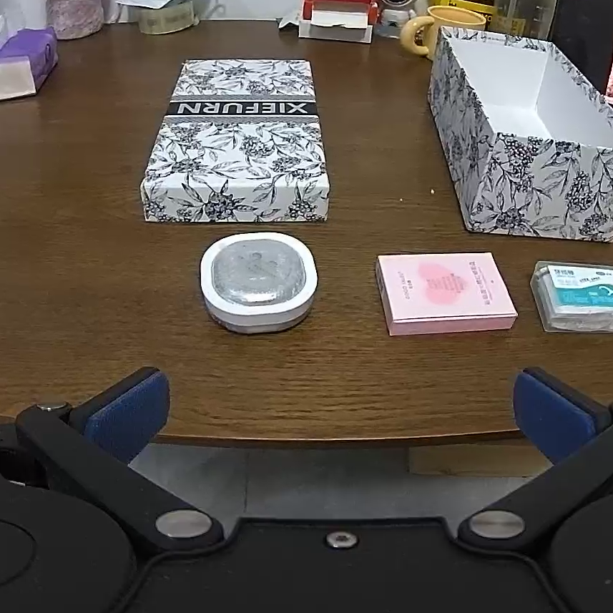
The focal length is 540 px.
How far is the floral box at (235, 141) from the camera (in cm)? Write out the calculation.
Real size ≈ 15.5 cm
Edges: (155, 141), (321, 141)
Size in pixels = 321 − 155 = 166 px
Depth = focal length × real size / size in pixels = 540 × 15.5 / 166 = 50.4 cm
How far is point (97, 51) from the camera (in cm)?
74.4
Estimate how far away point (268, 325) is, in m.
0.351
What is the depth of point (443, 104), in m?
0.568
